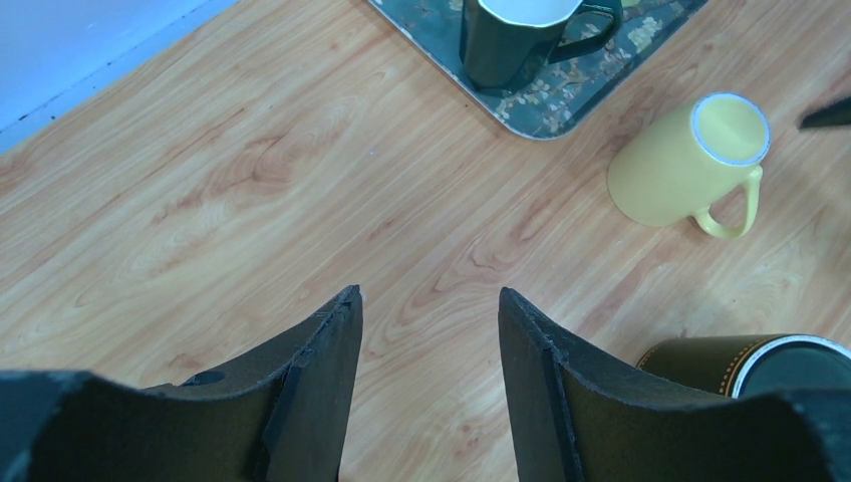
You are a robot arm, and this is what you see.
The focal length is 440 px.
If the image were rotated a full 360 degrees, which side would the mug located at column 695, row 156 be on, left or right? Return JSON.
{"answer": "right"}
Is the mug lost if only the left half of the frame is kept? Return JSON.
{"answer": "yes"}
